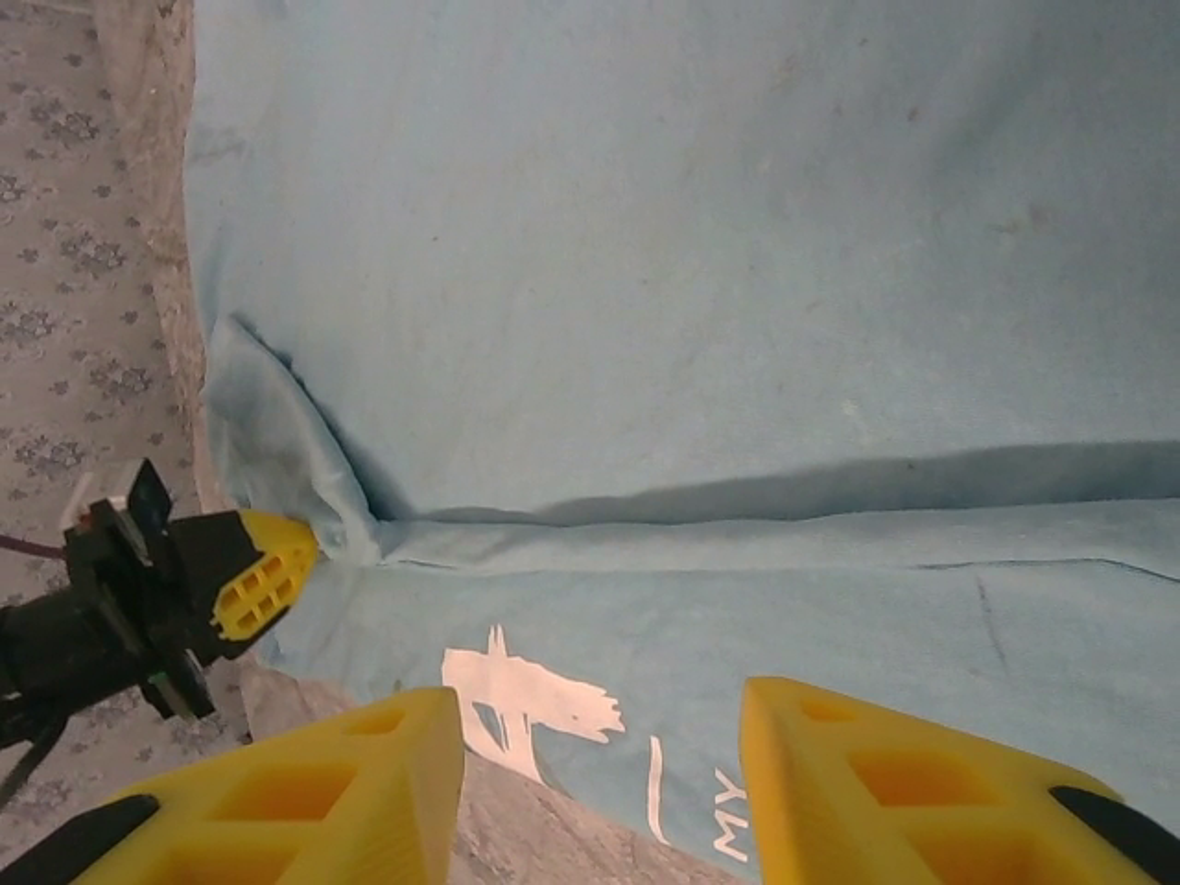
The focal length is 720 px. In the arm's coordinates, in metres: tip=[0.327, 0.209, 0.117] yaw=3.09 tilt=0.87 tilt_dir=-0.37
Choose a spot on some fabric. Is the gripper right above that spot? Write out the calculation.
Fabric: at (677, 351)
Spot straight below the gripper: (934, 539)
Offset right in the picture: about -0.073 m
Offset up in the picture: about 0.038 m
Picture right, in the arm's axes = (cos(yaw), sin(yaw)) = (cos(3.09), sin(3.09)) = (-0.999, 0.052)
Picture up, in the arm's axes = (-sin(yaw), cos(yaw)) = (-0.052, -0.999)
Move = offset right * picture right + offset up * picture up = -0.073 * (-0.999, 0.052) + 0.038 * (-0.052, -0.999) = (0.071, -0.042) m
Target = tip + move = (0.327, 0.209) + (0.071, -0.042) = (0.398, 0.167) m
Length of the move = sqrt(0.071^2 + (-0.042)^2) = 0.082 m
Lined up (within 0.02 m)? 0.082 >= 0.02, so no
